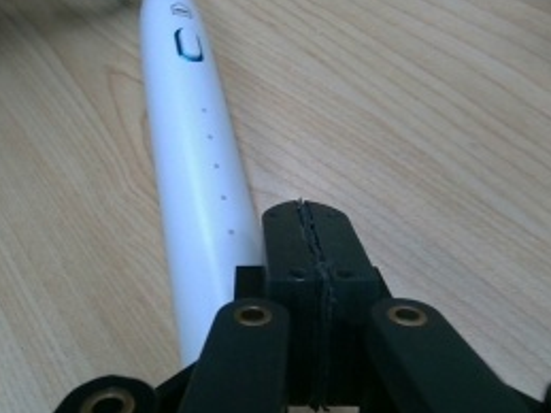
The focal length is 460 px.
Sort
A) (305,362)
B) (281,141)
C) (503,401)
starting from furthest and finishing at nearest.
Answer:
(281,141) → (305,362) → (503,401)

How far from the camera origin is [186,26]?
0.16 m

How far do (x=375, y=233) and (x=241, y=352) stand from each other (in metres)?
0.08

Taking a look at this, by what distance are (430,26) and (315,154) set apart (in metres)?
0.07

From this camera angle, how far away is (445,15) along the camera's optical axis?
0.17m

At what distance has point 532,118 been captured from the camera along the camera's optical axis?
0.14 meters

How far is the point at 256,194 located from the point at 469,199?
2.41 inches

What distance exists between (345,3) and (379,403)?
15.2 cm

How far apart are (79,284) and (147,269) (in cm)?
2.1

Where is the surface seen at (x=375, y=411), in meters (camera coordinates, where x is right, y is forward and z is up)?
(0.015, 0.069, -0.031)

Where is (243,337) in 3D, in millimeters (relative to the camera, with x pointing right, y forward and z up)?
(-5, 65, -18)

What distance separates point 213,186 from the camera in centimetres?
11.3

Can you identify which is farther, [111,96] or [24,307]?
[111,96]

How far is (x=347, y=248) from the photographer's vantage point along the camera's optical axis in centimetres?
8.5

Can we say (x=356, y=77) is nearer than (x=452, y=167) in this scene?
No

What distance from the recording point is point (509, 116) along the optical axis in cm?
14.3

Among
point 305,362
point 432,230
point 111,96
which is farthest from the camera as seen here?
point 111,96

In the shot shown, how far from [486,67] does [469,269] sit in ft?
0.23

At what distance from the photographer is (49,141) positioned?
0.541 ft

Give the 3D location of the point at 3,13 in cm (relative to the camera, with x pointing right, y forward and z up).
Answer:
(-12.5, 20.7, 8.8)

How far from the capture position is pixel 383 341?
0.213 ft

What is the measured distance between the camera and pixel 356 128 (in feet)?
0.49
